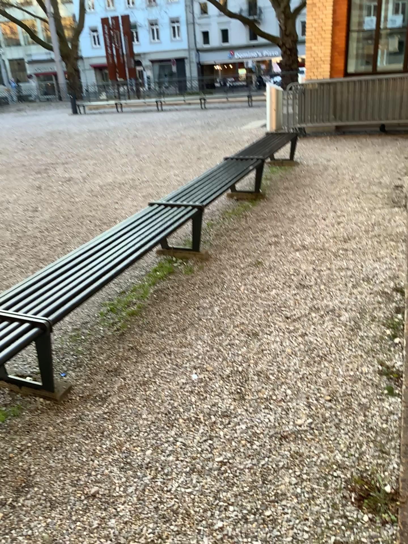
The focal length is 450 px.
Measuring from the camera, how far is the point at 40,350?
7.59ft

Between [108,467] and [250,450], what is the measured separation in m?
0.63

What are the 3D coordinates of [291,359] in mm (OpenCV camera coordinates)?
(503, 532, 2566)

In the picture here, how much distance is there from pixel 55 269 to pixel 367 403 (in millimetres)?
1905

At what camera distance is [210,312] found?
10.3 ft

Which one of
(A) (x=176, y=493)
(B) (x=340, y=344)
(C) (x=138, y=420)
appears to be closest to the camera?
(A) (x=176, y=493)

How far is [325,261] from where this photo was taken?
3.73 meters

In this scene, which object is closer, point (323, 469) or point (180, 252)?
point (323, 469)

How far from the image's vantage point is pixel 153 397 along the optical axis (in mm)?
2357

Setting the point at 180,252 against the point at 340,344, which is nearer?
the point at 340,344

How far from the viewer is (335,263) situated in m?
3.67

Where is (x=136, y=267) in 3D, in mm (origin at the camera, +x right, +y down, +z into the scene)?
(-586, 15, 3920)

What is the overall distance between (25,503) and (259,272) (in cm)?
236

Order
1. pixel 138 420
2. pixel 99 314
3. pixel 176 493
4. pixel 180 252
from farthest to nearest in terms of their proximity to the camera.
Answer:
pixel 180 252 → pixel 99 314 → pixel 138 420 → pixel 176 493

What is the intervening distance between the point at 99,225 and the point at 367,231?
2754 mm

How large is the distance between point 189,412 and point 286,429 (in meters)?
0.48

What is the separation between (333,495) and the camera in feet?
5.78

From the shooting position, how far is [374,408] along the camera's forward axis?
7.15 ft

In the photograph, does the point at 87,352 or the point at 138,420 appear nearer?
the point at 138,420

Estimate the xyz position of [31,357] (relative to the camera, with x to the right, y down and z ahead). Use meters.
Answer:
(-1.04, 0.55, 2.73)

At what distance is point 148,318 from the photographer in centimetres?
312

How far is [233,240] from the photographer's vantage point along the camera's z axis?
4363 mm

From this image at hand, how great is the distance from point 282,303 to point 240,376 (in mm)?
837
